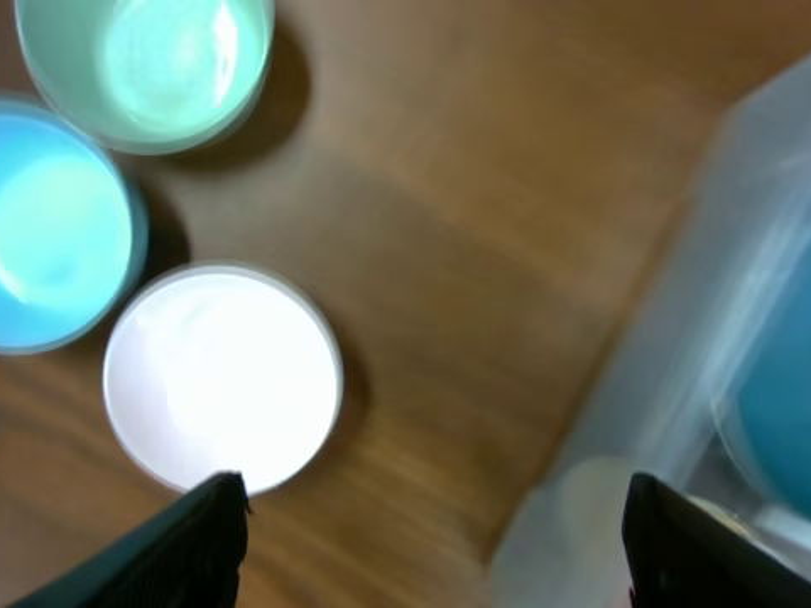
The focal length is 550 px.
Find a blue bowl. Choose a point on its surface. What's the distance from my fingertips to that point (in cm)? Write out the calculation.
Where the fingertips would meet: pixel (434, 499), depth ≈ 9.5 cm
Blue bowl: pixel (22, 227), depth ≈ 30.4 cm
Ahead = object depth − fingertip depth = 30.4 − 9.5 = 20.9 cm
Right of the fingertips ≈ -23.3 cm
Down from the fingertips ≈ -7.8 cm
Straight-line distance = √(ahead² + right² + down²) = √(20.9² + (-23.3)² + (-7.8)²) = 32.3 cm
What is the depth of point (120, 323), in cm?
27.2
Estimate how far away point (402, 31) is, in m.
0.314
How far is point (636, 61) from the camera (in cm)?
32.4
